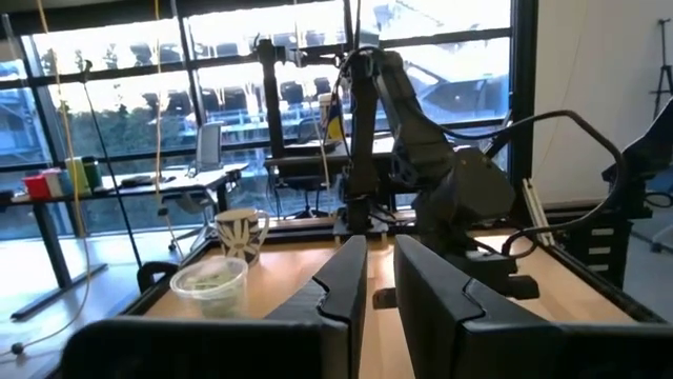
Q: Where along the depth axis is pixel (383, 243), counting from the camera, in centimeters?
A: 75 centimeters, roughly.
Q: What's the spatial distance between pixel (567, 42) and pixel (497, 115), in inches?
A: Looks like 38 inches.
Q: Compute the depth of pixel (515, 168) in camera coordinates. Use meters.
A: Estimated at 0.75 meters.
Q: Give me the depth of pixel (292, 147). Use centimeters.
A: Its depth is about 119 centimeters.
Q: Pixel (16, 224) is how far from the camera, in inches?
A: About 136 inches.
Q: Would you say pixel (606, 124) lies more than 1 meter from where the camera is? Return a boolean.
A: true
